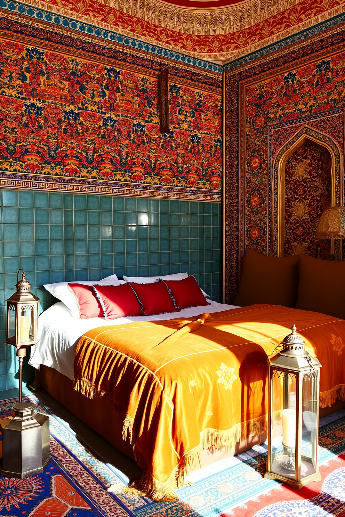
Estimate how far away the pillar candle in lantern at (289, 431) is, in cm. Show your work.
Endpoints: (288, 408), (288, 447)
Physical size ≈ 24.2 cm
Size in the image = 447 − 408 = 39 px
Focal length ≈ 420 px
Depth = focal length × physical size ÷ size in the image = 420 × 24.2 ÷ 39 = 260.6 cm
